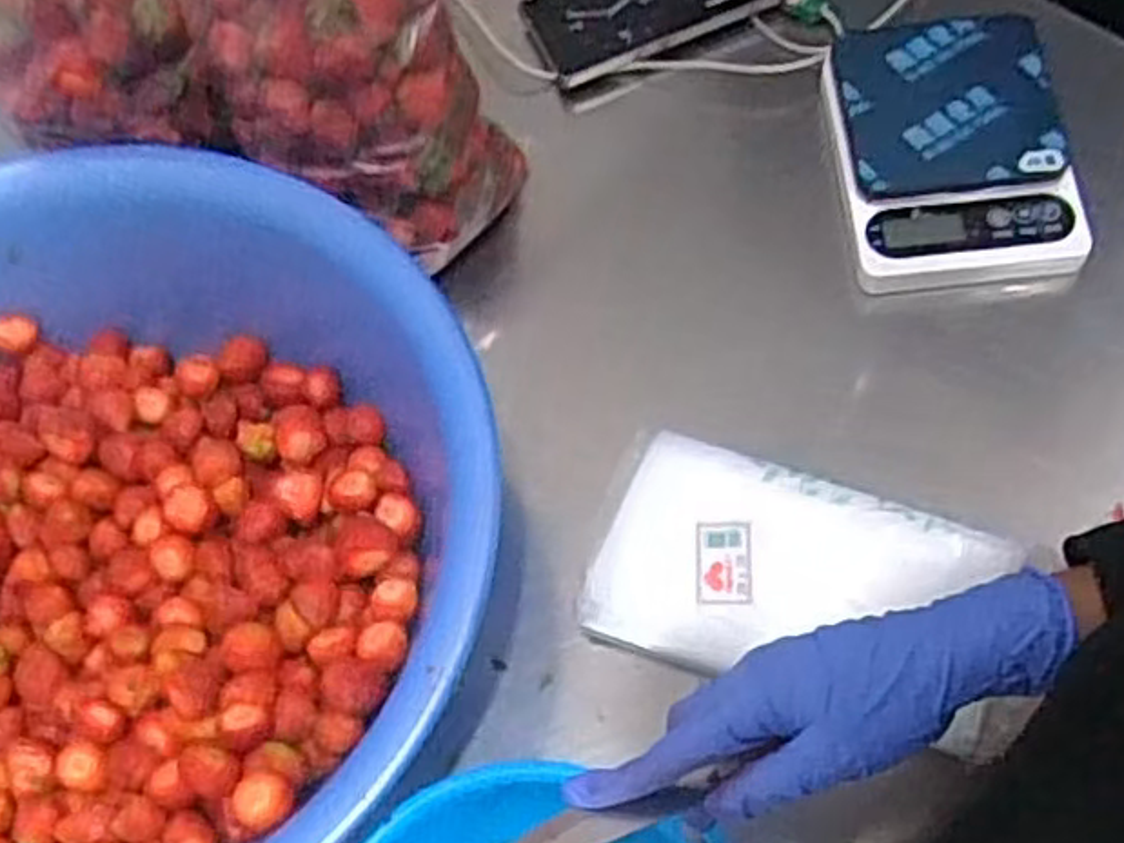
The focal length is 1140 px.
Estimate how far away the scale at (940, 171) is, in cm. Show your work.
Edges: (927, 20), (979, 286)
Real size ~ 16.6 cm
Apparent size = sqrt((979 - 927)**2 + (286 - 20)**2) = 271 px
Distance = focal length * real size / apparent size = 1140 * 16.6 / 271 = 69.8 cm
